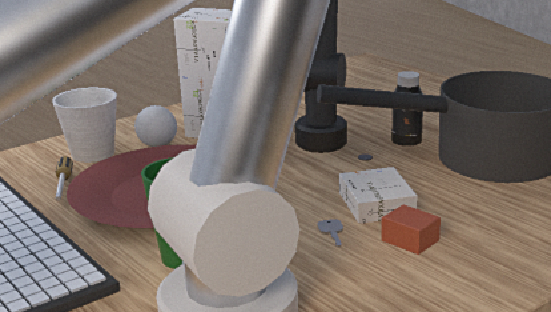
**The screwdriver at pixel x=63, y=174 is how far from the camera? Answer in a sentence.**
The screwdriver at pixel x=63, y=174 sits 107.1 cm from the camera.

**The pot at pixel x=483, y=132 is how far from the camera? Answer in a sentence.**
The pot at pixel x=483, y=132 sits 100.4 cm from the camera.

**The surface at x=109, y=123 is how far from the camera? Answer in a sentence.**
The surface at x=109, y=123 sits 112.4 cm from the camera.

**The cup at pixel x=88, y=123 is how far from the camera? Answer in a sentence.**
The cup at pixel x=88, y=123 sits 110.3 cm from the camera.

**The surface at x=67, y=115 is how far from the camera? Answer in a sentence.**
The surface at x=67, y=115 sits 110.0 cm from the camera.

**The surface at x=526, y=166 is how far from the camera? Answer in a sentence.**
The surface at x=526, y=166 sits 101.1 cm from the camera.

